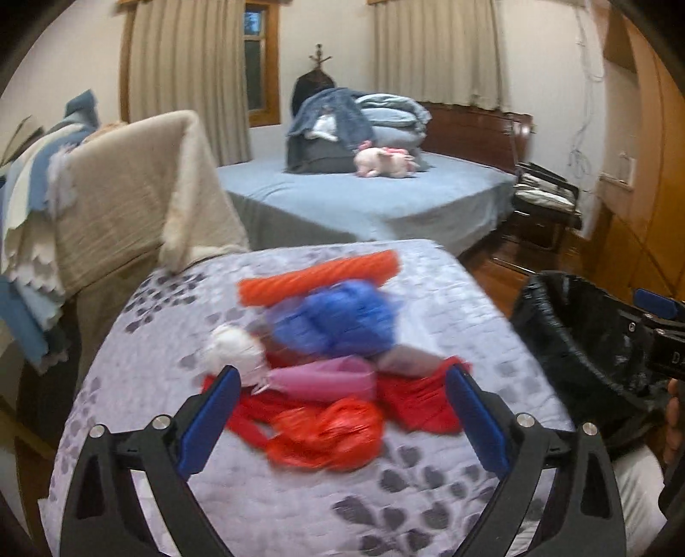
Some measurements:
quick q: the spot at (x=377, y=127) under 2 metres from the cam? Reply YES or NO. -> YES
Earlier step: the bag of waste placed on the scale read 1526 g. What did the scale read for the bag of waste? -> 1526 g
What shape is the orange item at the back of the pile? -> It is long and roughly cylindrical, like a roll.
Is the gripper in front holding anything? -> No, its jaws are open and empty.
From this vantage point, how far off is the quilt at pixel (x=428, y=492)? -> Depth: 0.15 metres.
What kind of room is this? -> It looks like a bedroom, with a bed near curtained windows.
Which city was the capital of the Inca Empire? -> Cusco was the capital of the Inca Empire.
